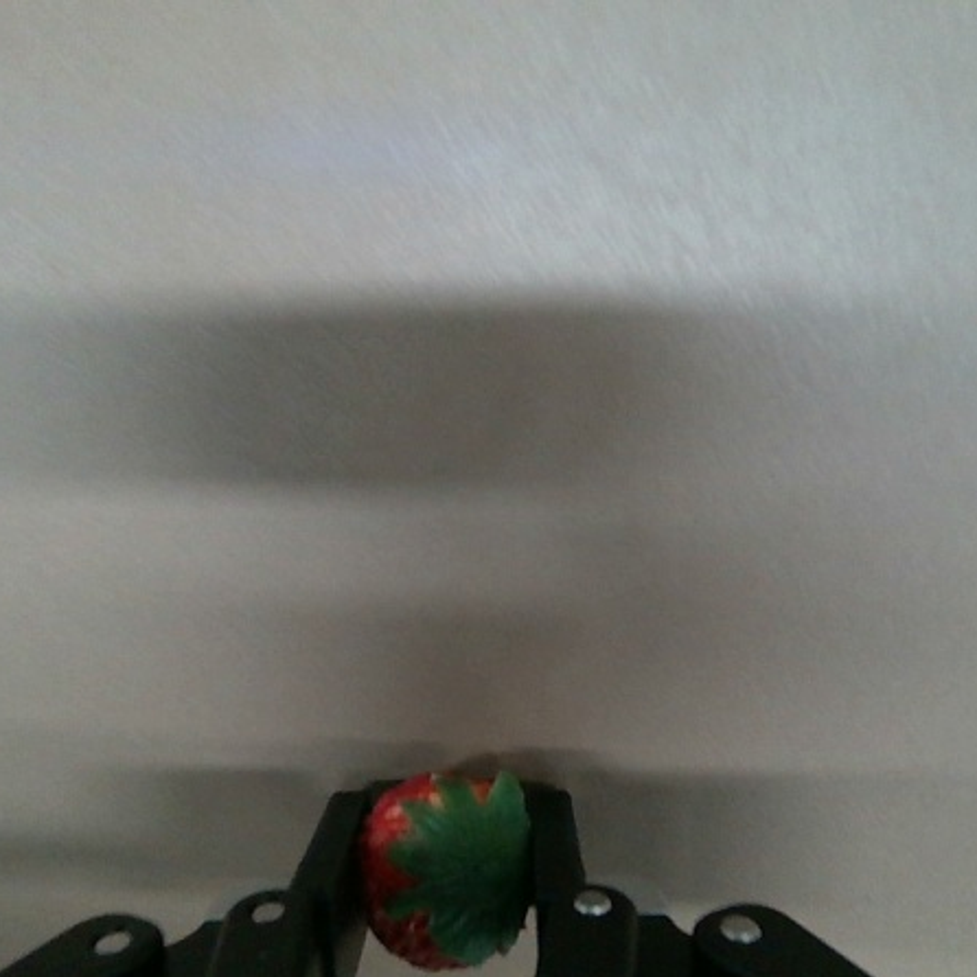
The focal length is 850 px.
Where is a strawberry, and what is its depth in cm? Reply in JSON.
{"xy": [443, 868], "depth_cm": 13.4}
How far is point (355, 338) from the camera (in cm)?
13.5
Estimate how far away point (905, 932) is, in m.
0.155
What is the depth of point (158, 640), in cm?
15.2
